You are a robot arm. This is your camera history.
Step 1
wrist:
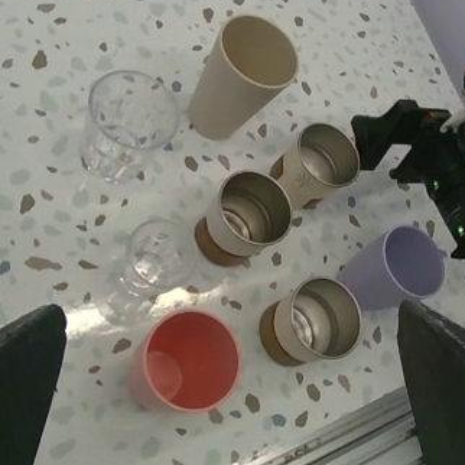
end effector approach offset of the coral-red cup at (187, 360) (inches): 6.3
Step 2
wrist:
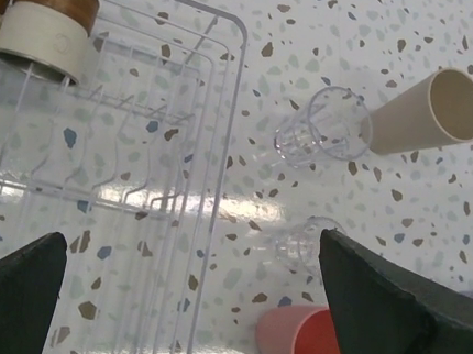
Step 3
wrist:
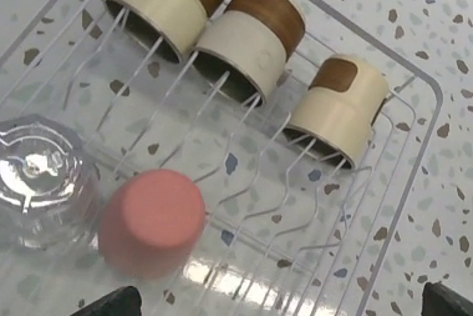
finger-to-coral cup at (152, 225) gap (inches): 7.2
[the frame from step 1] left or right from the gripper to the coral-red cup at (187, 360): left
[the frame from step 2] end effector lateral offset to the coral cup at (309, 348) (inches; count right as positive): +4.2
